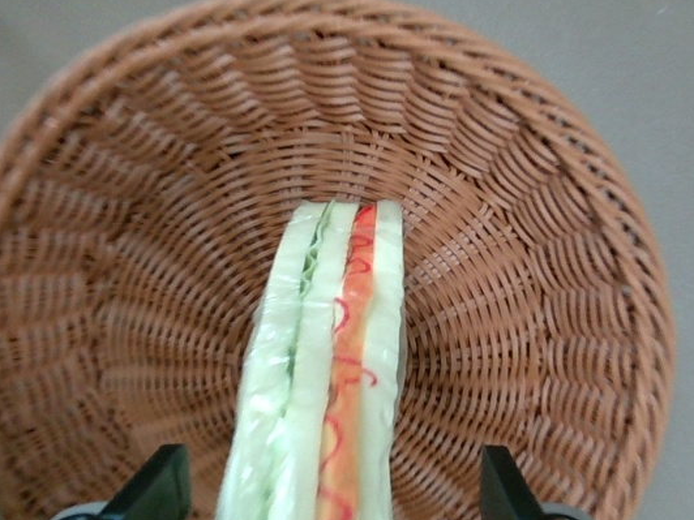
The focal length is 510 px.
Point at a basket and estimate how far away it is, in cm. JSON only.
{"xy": [114, 233], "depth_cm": 23.6}
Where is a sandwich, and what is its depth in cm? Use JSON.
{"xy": [335, 390], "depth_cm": 15.9}
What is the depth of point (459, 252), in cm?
23.3
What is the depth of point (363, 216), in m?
0.21
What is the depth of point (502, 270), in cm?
23.4
